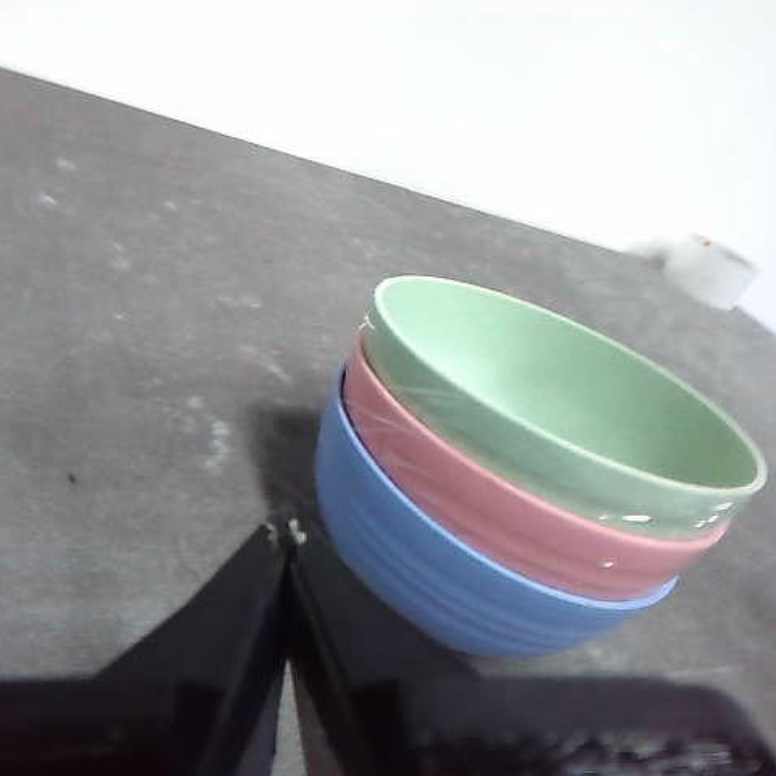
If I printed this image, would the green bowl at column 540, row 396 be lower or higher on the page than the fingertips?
higher
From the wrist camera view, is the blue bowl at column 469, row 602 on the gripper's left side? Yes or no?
no
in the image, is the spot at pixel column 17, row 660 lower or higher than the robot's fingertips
lower
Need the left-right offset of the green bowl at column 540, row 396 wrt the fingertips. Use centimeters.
12 centimeters right
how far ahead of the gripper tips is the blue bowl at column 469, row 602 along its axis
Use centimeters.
approx. 10 centimeters
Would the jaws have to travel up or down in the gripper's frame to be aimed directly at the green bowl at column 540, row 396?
down
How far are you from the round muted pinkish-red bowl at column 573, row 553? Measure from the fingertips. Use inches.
approx. 5 inches
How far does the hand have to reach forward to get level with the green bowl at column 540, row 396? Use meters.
approx. 0.22 meters
